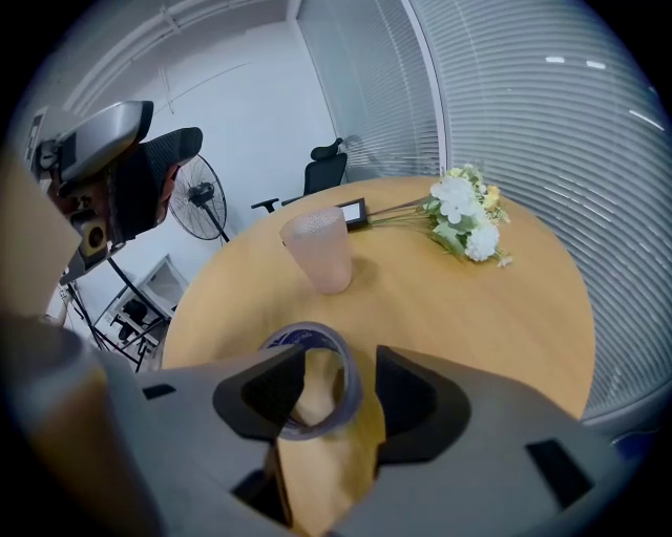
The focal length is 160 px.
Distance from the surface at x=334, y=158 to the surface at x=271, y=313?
125.0 cm
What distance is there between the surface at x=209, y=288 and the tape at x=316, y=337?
35.2 cm
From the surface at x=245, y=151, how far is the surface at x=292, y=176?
50.5 cm
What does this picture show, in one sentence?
It shows a wide-angle view past a gripper's jaws of a round wooden table with a roll of tape, a cup and flowers in a room with blinds.
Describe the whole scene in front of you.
A round wooden table holds a roll of tape, a pinkish translucent cup, a small dark object with a pale face, and a bunch of white and yellow flowers. My gripper's two jaws reach in from the bottom, and other equipment is visible on the left. Behind the table are a black fan, a black office chair, a white wall and glass panels with blinds.
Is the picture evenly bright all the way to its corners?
No, the middle is well lit, but the corners fade to black around the wide-angle view.
